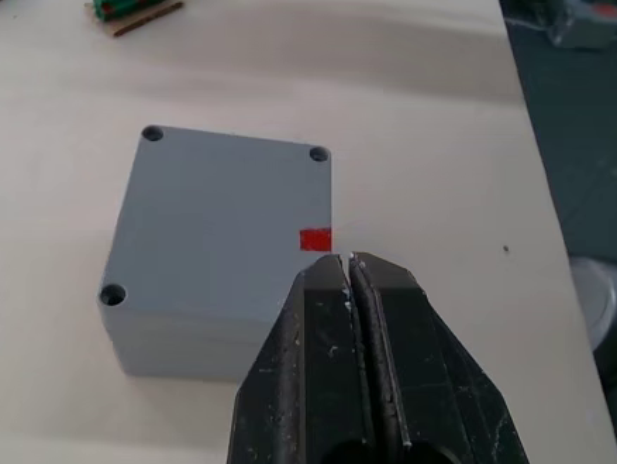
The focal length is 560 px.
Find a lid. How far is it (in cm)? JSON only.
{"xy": [228, 208], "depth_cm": 18.5}
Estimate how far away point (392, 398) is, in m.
0.062
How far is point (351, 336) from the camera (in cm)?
7.0
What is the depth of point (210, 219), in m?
0.182
